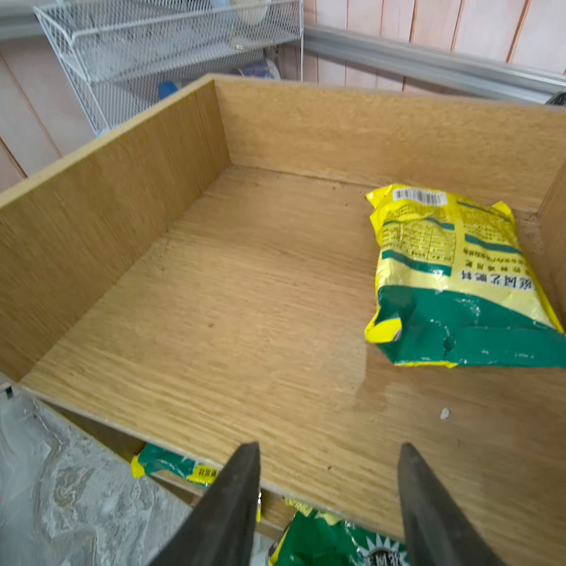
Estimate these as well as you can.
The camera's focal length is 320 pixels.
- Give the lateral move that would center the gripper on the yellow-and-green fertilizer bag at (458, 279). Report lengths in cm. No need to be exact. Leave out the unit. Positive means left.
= -7
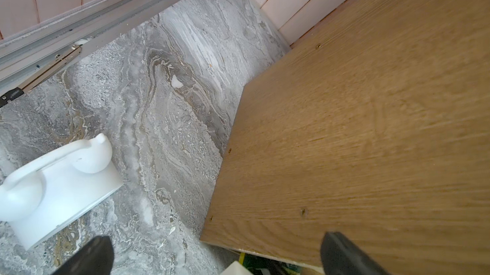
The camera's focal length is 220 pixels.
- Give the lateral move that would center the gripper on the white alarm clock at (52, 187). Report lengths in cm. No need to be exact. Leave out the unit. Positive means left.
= 12
